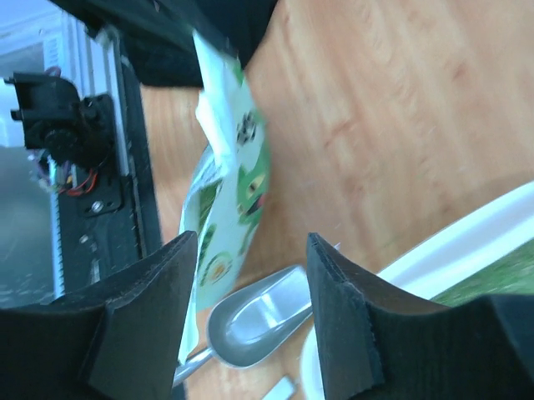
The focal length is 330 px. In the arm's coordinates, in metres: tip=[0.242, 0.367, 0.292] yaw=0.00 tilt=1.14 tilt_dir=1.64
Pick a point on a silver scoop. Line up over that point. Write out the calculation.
Silver scoop: pixel (254, 320)
Going straight down, the gripper lands at: (288, 269)
Error right in the picture: about -0.045 m
Error up in the picture: about -0.060 m
Picture right, in the arm's axes = (cos(yaw), sin(yaw)) = (cos(0.00), sin(0.00)) = (1.000, 0.000)
Picture up, in the arm's axes = (-sin(yaw), cos(yaw)) = (0.000, 1.000)
Move = error right * picture right + error up * picture up = -0.045 * (1.000, 0.000) + (-0.060) * (0.000, 1.000) = (-0.045, -0.060) m
New position = tip + move = (0.242, 0.367) + (-0.045, -0.060) = (0.197, 0.307) m
Length of the move = sqrt((-0.045)^2 + (-0.060)^2) = 0.075 m
Already lined up (within 0.02 m)? 0.075 >= 0.02, so no
